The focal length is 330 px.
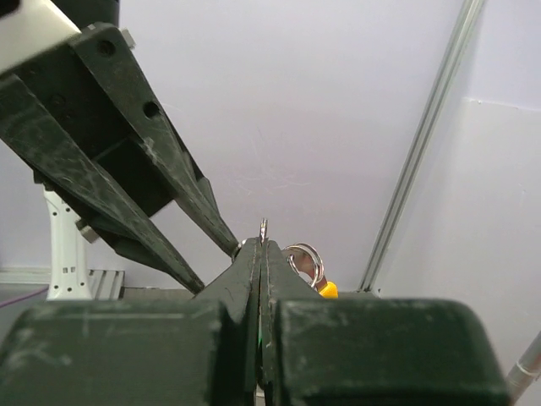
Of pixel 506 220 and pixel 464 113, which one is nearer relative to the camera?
pixel 506 220

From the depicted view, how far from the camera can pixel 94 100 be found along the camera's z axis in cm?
16.3

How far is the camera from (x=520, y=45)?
0.670 meters

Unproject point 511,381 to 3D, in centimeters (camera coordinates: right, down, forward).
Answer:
(33.0, 23.4, 44.2)

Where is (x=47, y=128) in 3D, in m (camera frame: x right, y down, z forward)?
(-0.095, -0.034, 0.143)

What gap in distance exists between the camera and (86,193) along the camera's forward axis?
0.486ft

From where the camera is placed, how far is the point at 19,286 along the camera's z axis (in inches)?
28.82

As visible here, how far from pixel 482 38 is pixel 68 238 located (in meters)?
0.938

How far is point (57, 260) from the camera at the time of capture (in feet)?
1.600

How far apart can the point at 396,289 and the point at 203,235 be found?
566 mm

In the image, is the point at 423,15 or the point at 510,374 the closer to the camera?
the point at 510,374

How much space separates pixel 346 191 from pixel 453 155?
27.4 centimetres

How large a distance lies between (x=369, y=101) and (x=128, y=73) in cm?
77.3

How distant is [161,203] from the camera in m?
0.204

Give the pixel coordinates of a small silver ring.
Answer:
[306,258]

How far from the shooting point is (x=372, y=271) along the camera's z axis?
102.8 centimetres

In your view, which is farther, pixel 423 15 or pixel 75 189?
pixel 423 15

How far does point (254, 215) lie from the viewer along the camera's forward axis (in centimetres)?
87.3
